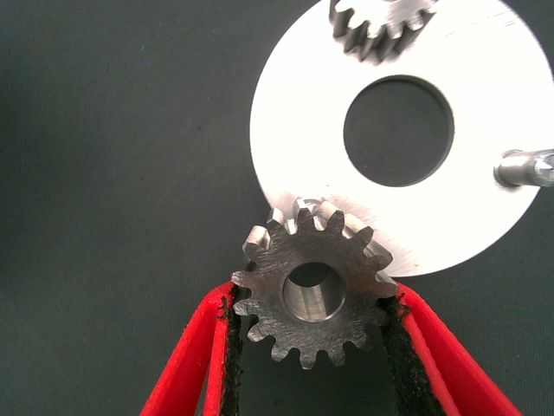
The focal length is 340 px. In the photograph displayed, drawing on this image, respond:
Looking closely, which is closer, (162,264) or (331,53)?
(331,53)

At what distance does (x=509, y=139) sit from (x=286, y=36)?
0.361 ft

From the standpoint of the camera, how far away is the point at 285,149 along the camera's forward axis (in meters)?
0.156

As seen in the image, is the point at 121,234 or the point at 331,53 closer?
the point at 331,53

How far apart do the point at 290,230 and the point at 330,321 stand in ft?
0.083

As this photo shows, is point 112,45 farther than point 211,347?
Yes

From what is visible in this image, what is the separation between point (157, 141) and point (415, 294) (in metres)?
0.139

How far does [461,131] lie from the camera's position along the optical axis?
148 millimetres

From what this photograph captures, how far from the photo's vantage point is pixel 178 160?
167 millimetres

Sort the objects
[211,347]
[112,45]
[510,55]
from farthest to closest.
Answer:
[112,45], [510,55], [211,347]

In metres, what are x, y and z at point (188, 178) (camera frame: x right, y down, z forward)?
(-0.046, -0.018, 0.168)

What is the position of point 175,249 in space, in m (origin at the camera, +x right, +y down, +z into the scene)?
(-0.054, 0.018, 0.174)

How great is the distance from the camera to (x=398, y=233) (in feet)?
0.515

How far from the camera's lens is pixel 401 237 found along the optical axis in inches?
6.18

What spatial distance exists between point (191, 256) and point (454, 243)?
12.9 centimetres

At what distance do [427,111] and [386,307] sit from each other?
107 millimetres

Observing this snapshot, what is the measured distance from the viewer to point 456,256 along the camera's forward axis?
0.156 m

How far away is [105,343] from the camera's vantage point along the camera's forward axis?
0.186 m

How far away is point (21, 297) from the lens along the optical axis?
18.7 centimetres

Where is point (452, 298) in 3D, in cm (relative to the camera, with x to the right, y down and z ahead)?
(8.6, 4.2, 16.4)

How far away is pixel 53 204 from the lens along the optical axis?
0.581ft

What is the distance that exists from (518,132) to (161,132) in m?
0.166

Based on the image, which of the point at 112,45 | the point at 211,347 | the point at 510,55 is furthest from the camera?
the point at 112,45
